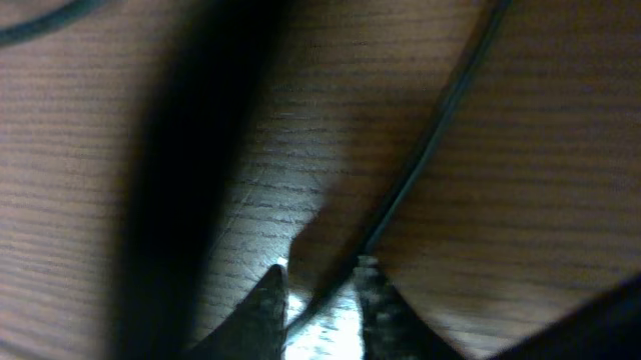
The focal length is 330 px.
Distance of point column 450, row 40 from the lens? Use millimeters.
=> 81 mm
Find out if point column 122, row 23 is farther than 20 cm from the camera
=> no
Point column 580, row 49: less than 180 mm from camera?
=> yes
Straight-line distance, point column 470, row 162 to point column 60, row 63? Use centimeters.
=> 12.9 cm
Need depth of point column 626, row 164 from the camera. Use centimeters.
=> 7.7 cm
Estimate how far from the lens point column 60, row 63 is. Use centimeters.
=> 10.5 cm
